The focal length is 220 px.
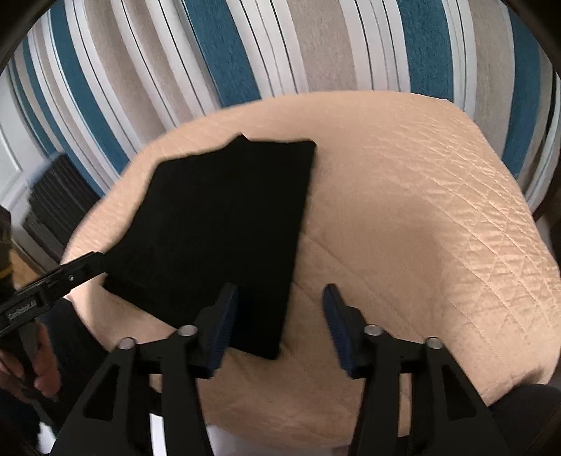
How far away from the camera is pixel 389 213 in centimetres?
12.7

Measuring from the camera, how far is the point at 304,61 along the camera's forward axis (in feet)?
1.377

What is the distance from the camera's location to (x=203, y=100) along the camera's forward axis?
526 mm

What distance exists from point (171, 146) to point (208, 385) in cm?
38.9

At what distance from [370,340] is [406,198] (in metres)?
0.106

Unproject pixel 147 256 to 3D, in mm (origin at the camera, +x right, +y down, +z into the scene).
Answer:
(-106, 17, 150)

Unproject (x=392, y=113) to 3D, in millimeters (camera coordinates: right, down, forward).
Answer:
(156, -167, 231)

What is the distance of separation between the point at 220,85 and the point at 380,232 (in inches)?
23.95

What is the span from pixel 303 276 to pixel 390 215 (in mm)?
69

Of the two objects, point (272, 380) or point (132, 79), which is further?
point (132, 79)

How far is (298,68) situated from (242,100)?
0.191 metres

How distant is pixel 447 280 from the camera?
0.088 m

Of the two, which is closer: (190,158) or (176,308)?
(176,308)

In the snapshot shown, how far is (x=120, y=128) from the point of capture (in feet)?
1.965

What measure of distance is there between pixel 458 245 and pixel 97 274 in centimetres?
30.0

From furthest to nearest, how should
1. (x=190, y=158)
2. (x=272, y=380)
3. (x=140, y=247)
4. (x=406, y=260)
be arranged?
1. (x=190, y=158)
2. (x=140, y=247)
3. (x=406, y=260)
4. (x=272, y=380)

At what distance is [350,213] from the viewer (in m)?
0.134

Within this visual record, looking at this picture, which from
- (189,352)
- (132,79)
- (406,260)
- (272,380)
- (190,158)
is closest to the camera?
(189,352)

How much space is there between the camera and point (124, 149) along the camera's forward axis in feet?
2.166

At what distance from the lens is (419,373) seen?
0.176ft

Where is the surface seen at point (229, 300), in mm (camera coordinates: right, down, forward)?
(-21, 29, 89)

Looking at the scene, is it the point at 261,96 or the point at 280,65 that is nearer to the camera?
the point at 280,65

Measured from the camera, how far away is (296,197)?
0.149 m
